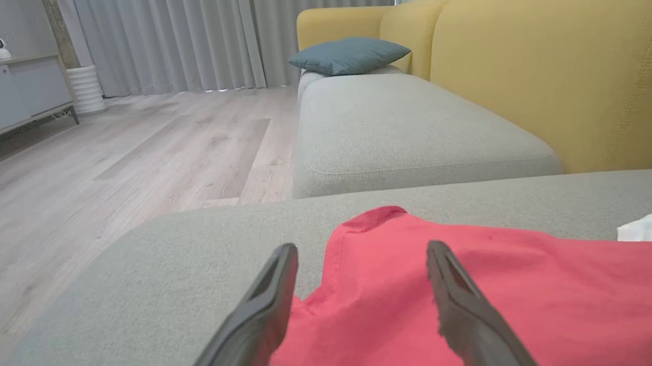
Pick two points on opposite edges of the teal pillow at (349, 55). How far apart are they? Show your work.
Real size ≈ 64.9 cm
Endpoints: (289, 60), (409, 51)
Size in the image = √((409 - 289)² + (60 - 51)²) = 120 px
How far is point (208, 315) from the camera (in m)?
0.269
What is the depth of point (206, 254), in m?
0.347
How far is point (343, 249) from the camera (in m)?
0.271
